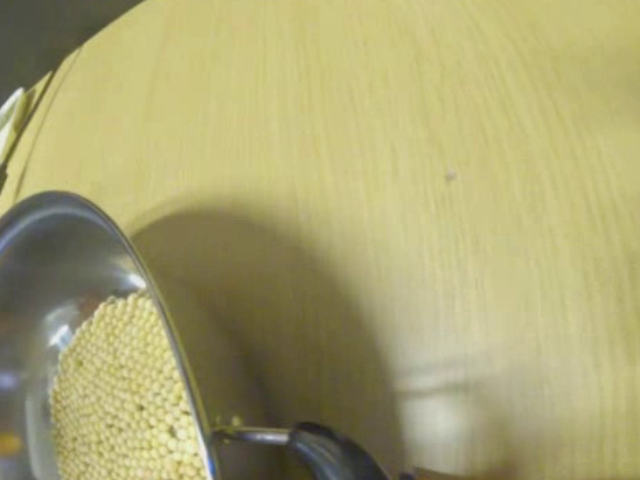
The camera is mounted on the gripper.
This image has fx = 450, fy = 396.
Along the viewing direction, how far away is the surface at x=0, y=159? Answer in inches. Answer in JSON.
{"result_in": 17.7}
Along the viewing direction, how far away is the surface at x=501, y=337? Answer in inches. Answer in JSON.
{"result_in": 5.4}
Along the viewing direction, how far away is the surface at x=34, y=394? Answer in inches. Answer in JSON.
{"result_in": 9.9}
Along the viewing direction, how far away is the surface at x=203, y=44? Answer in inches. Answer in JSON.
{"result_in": 11.6}
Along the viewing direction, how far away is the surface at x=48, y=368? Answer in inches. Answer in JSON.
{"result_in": 10.1}
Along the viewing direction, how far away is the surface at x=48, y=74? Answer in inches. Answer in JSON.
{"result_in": 19.3}
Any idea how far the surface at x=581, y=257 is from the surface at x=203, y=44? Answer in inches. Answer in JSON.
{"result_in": 11.6}
